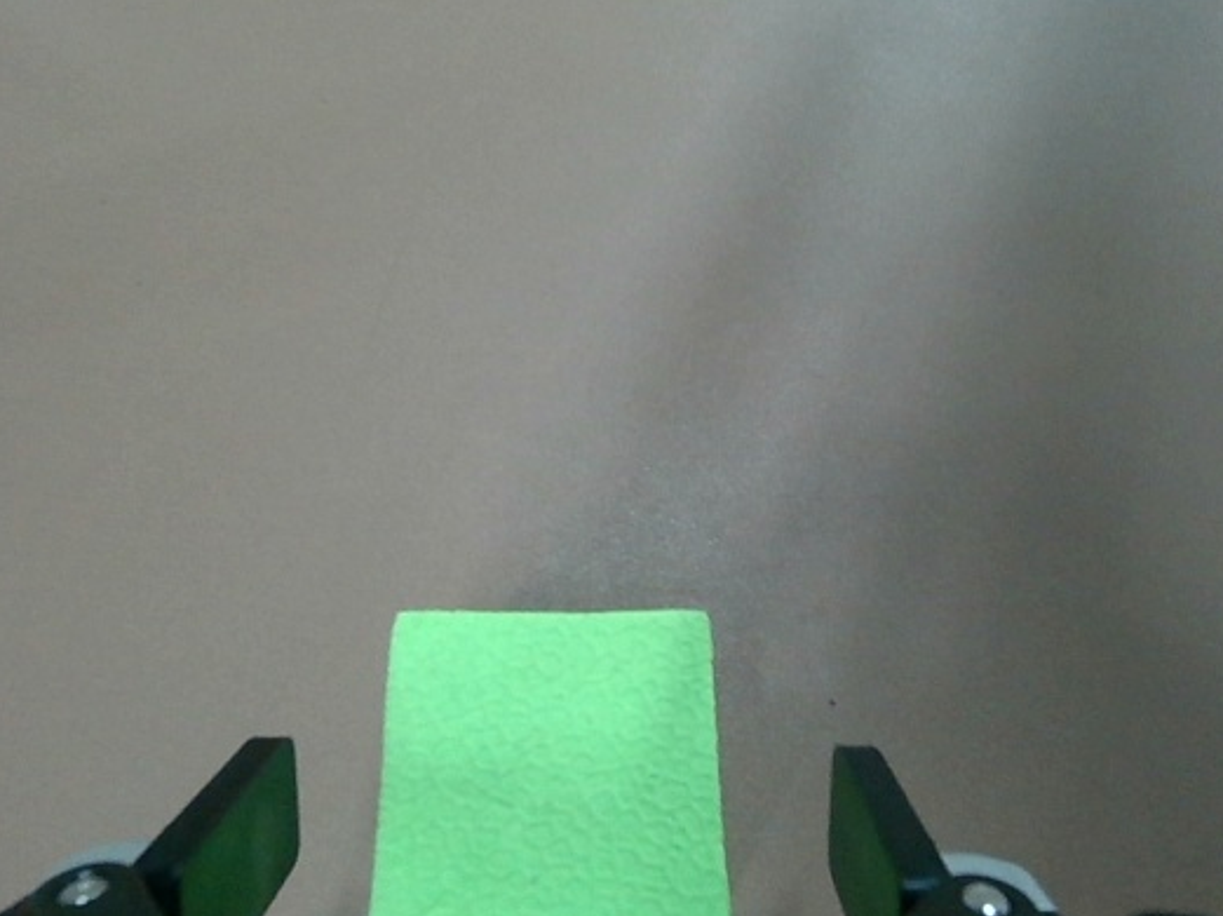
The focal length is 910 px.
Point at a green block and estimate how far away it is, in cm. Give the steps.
Location: (552, 792)
Edge pixels: (381, 796), (719, 796)
Size in the image = 719 - 381 = 338 px
Physical size: about 5.8 cm
Distance from the camera = focal length * physical size / size in the image = 910 * 5.8 / 338 = 15.6 cm
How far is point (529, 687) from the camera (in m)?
0.163
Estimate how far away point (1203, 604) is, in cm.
23.2
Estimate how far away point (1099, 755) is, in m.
0.215
